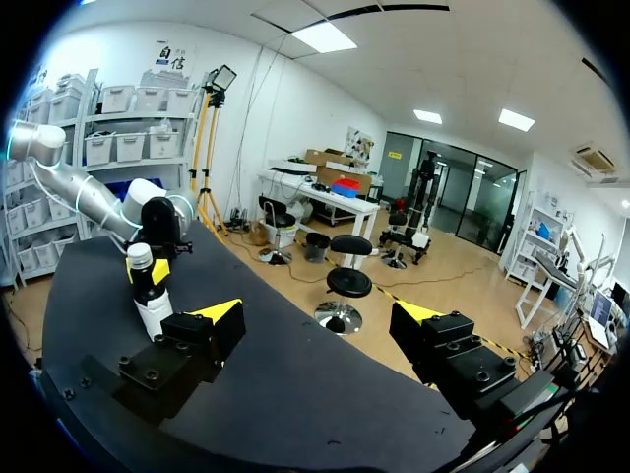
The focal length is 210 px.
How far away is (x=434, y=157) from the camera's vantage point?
2.17m

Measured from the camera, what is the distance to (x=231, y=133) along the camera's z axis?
1.96 m

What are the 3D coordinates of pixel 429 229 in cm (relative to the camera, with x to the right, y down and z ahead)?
(227.3, -16.6, 391.7)

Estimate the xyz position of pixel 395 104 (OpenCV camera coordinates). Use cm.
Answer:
(127.0, -225.6, 286.0)

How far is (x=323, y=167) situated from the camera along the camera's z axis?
2.80 meters

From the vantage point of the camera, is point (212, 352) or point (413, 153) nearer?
point (212, 352)

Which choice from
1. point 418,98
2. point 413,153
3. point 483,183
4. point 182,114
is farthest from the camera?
point 413,153

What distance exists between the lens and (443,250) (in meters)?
2.93

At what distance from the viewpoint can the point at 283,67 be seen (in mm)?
1928

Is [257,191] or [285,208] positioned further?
[257,191]

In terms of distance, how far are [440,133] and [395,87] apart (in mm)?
1857

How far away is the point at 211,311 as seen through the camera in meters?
0.09

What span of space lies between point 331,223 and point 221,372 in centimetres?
285.2

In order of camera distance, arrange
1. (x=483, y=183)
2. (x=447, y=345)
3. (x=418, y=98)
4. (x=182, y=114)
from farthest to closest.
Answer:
(x=483, y=183) → (x=418, y=98) → (x=182, y=114) → (x=447, y=345)

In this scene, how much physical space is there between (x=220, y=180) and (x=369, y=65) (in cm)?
226.3

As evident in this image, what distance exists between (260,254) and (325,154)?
1.71m

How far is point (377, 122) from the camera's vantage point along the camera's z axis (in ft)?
12.38

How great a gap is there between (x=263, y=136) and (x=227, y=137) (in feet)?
1.56

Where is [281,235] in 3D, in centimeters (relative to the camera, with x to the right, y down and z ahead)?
(-39.3, -2.0, 202.2)

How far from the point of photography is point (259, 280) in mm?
533

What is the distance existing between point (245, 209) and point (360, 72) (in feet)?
7.87

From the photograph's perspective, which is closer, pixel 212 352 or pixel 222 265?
pixel 212 352

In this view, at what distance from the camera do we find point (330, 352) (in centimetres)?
35.0
